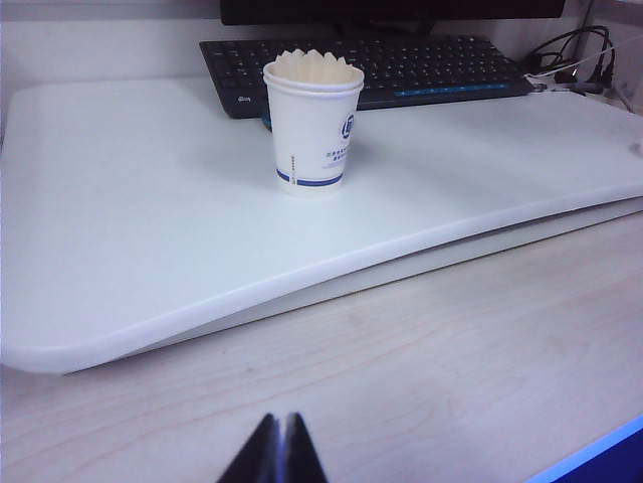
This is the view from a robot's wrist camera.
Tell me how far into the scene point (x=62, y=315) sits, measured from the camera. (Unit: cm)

roughly 23.7 cm

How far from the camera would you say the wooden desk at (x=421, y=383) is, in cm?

roughly 28.4 cm

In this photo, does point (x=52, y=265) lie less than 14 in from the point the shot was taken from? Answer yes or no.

yes

